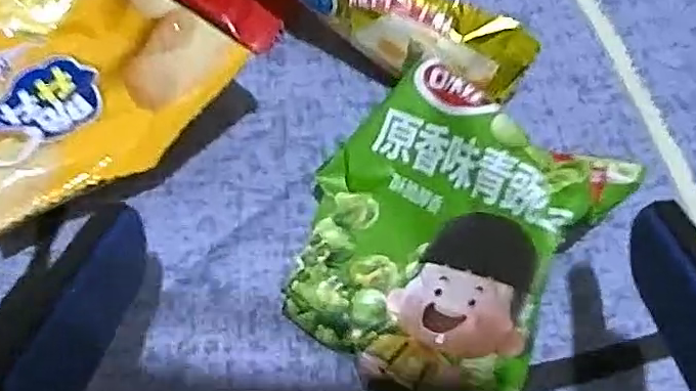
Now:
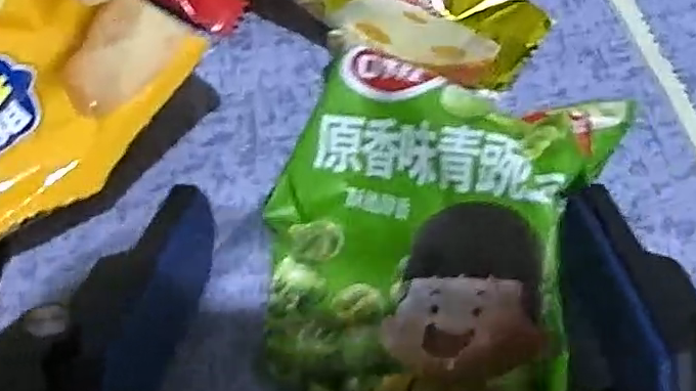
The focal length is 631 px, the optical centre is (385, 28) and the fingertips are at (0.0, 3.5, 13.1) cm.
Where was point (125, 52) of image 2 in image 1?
[180, 58]
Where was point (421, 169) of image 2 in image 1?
[459, 176]
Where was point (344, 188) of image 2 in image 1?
[391, 173]
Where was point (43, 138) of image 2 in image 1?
[103, 125]
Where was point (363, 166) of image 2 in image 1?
[412, 159]
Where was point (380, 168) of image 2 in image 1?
[425, 165]
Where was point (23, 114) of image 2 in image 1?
[85, 105]
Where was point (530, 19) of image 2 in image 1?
[525, 44]
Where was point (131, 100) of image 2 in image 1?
[181, 98]
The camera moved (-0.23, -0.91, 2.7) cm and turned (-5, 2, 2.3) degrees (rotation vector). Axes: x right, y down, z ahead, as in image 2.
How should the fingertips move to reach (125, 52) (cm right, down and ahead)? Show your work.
Match in image 1: (180, 58)
Lens distortion: noticeable, but triangulation still works here
With the camera's turn undone = (180, 58) rotated by (5, -2, -2.3) degrees = (156, 12)
Disparity in y = 12 − 52 = -40 px
Pixels from centre = 12 − 28 = -16 px
Depth = (focal length × move down − pixels from centre × move ahead) / disparity = (631 × (-0.91) − (-16) × 2.7) / (-40) = (-574.21 − (-43.2)) / (-40) = -531.01 / (-40) = 13.3 cm
Right of the camera ≈ -5.8 cm
Down from the camera ≈ 0.5 cm
Offset = (right, down, depth) − fingertips = (-5.8, 0.5, 13.3) − (0.0, 3.5, 13.1) = (-5.8, -3.0, 0.2) cm
Between the fingers? no
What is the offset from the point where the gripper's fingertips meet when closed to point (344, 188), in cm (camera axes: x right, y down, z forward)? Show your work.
Match in image 1: (391, 173)
Lens distortion: small
With the camera's turn undone = (391, 173) rotated by (5, -2, -2.3) degrees = (374, 116)
Disparity in y = 116 − 188 = -72 px
Pixels from centre = 116 − 28 = 88 px
Depth = (focal length × move down − pixels from centre × move ahead) / disparity = (631 × (-0.91) − 88 × 2.7) / (-72) = (-574.21 − 237.6) / (-72) = -811.81 / (-72) = 11.3 cm
Right of the camera = (x − centre x) × depth / focal length = (344 − 385) × 11.3 / 631 = -0.7 cm
Down from the camera = (y − centre y) × depth / focal length = (188 − 28) × 11.3 / 631 = 2.9 cm
Offset = (right, down, depth) − fingertips = (-0.7, 2.9, 11.3) − (0.0, 3.5, 13.1) = (-0.7, -0.6, -1.8) cm
Between the fingers? yes
